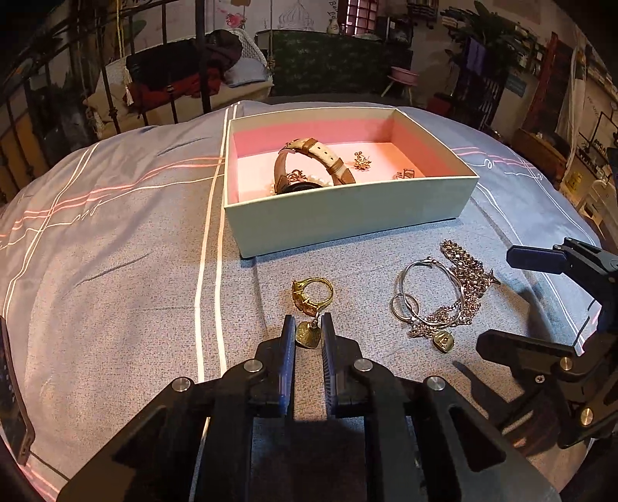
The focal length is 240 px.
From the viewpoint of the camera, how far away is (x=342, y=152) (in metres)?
0.249

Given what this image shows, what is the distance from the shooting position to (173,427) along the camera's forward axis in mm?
46

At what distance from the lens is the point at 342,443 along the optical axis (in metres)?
0.088

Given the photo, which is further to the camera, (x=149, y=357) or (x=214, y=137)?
(x=214, y=137)

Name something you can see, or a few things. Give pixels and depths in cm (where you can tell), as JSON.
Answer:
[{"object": "gold brooch", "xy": [362, 159], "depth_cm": 23.0}, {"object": "small ring", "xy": [404, 174]}, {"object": "small gold pendant", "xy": [308, 337], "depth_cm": 12.4}, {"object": "tan-strapped watch", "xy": [305, 162]}, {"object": "gold ring", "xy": [314, 294]}, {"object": "dark phone", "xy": [12, 394]}]

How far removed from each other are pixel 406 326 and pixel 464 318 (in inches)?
1.78

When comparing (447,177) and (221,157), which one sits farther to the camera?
(221,157)

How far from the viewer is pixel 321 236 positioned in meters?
0.163

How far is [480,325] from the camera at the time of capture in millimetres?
126

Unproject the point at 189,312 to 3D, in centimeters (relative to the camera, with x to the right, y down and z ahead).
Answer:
(-7.5, 3.3, 13.2)

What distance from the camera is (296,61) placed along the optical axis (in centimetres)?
167.7

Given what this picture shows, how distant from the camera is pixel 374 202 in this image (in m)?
0.149

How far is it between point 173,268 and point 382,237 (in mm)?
157

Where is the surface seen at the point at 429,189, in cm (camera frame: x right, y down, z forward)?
(8.8, -5.1, 15.1)

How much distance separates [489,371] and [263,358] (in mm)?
136

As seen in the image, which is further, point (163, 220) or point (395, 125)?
point (395, 125)

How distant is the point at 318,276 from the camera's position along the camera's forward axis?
0.150 metres

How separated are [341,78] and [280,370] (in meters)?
2.758
